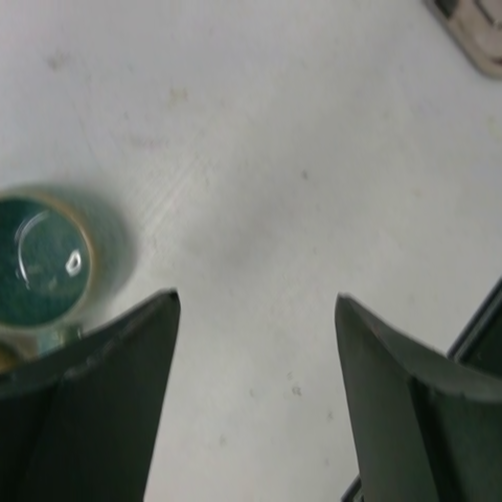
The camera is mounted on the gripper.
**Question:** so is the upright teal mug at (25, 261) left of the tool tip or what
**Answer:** Yep

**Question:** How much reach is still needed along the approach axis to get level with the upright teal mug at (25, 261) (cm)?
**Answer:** 12.0 cm

